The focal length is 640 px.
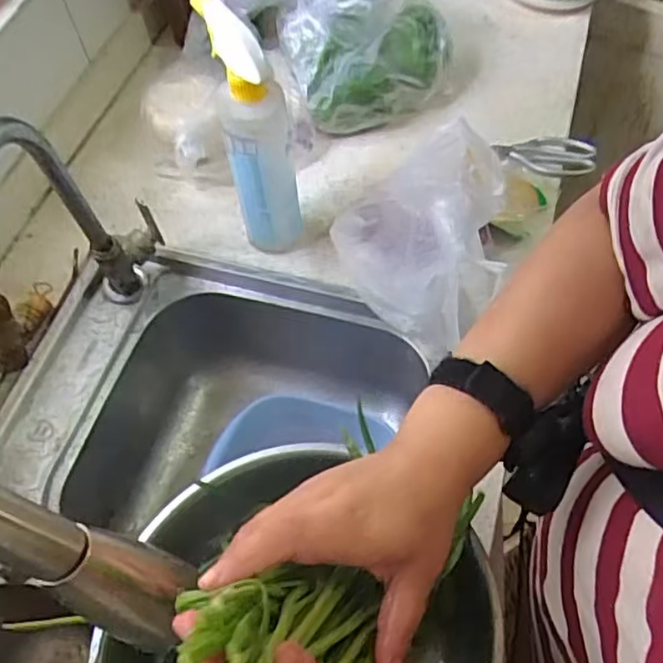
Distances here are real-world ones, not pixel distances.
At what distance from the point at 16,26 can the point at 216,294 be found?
37.1 cm

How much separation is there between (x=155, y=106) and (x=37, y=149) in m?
0.269

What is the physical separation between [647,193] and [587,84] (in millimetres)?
942

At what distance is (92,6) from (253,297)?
0.490 metres

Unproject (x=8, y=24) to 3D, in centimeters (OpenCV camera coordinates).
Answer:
(-34.5, -32.9, 80.8)

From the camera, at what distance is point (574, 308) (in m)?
0.383

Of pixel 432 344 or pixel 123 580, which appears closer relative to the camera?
pixel 123 580

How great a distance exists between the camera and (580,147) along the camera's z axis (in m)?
0.827

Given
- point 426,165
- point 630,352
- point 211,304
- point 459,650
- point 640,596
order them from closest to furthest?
point 640,596, point 630,352, point 459,650, point 426,165, point 211,304

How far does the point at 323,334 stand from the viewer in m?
0.768

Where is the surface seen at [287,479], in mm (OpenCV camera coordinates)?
(-35, 123, 525)

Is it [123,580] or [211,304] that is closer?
[123,580]

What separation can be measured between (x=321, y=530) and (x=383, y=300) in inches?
15.62

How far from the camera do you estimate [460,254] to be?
62.5 cm

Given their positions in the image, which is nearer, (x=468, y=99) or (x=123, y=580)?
(x=123, y=580)

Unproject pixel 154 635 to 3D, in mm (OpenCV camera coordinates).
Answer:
(-96, 168, 350)

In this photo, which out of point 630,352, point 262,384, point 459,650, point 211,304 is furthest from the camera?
point 262,384

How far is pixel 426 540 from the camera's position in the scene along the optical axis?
0.338 m

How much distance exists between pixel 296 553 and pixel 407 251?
43.8 centimetres

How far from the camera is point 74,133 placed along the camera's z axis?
92.1 centimetres

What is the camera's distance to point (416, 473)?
352 millimetres

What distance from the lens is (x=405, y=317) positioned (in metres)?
0.661

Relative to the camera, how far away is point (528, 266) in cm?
39.9
